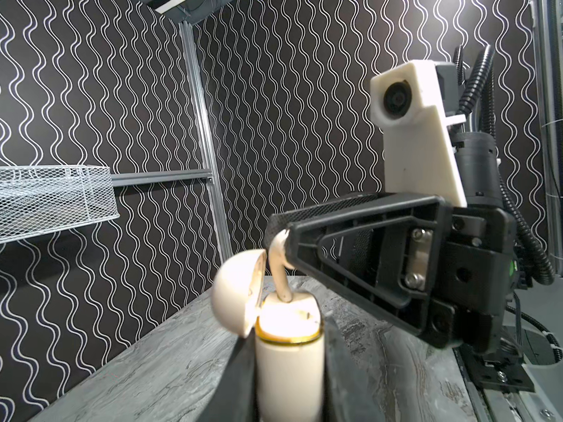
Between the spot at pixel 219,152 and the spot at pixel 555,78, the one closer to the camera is the spot at pixel 555,78.
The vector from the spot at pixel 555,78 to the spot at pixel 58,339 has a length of 121 centimetres.
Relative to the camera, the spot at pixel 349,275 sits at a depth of 11 centimetres.
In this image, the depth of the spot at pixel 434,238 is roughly 12 centimetres.
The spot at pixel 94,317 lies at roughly 60 centimetres from the camera.
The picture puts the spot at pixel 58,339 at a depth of 54 centimetres.
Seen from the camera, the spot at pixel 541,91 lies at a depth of 50 centimetres.
